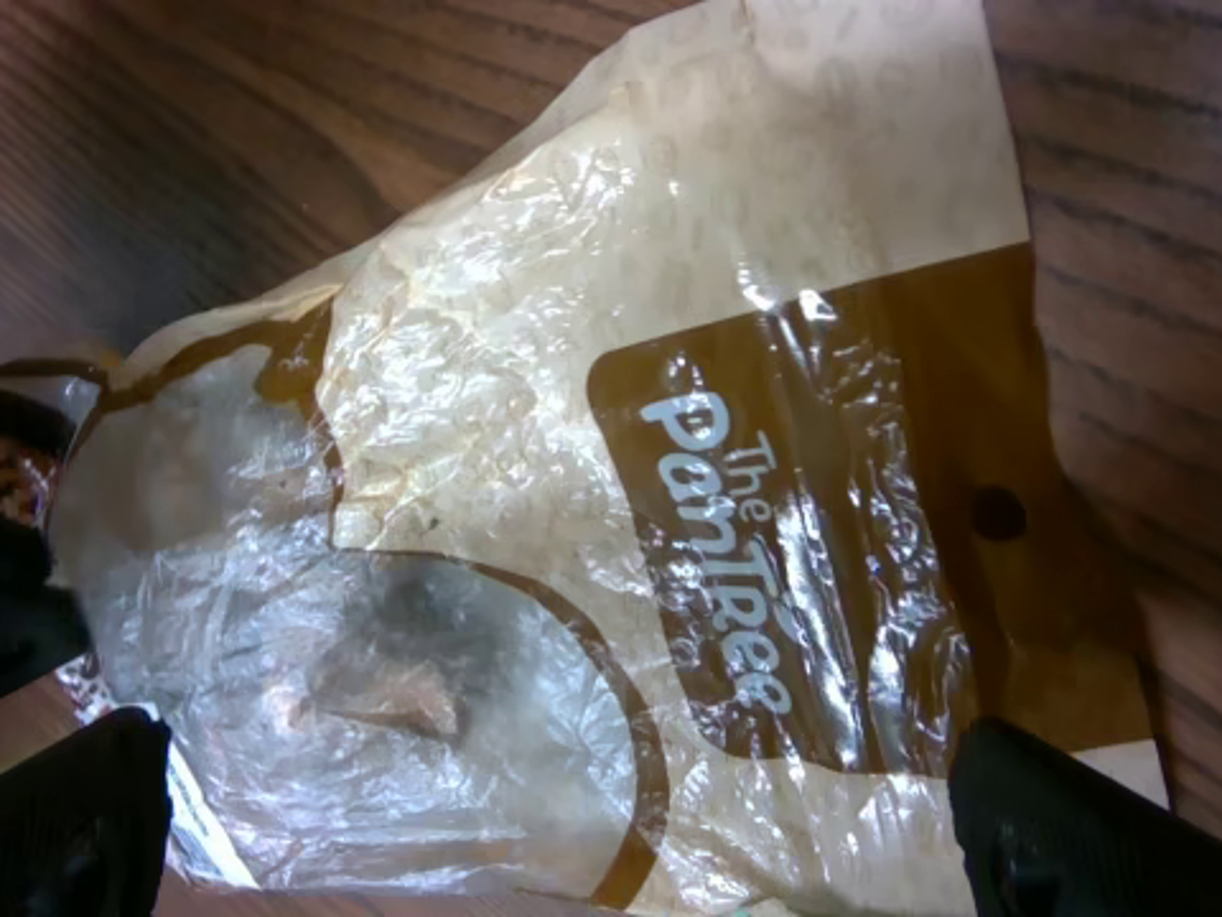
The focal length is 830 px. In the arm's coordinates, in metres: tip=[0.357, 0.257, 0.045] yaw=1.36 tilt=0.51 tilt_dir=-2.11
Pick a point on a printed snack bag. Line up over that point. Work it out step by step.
Printed snack bag: pixel (568, 531)
Spot straight below the gripper: (701, 617)
Error right in the picture: about -0.022 m
Error up in the picture: about 0.012 m
Picture right, in the arm's axes = (cos(yaw), sin(yaw)) = (cos(1.36), sin(1.36)) = (0.209, 0.978)
Picture up, in the arm's axes = (-sin(yaw), cos(yaw)) = (-0.978, 0.209)
Move = error right * picture right + error up * picture up = -0.022 * (0.209, 0.978) + 0.012 * (-0.978, 0.209) = (-0.016, -0.019) m
Target = tip + move = (0.357, 0.257) + (-0.016, -0.019) = (0.341, 0.238) m
Distance to move = sqrt((-0.016)^2 + (-0.019)^2) = 0.025 m
Lined up already (within 0.02 m)? 0.025 >= 0.02, so no
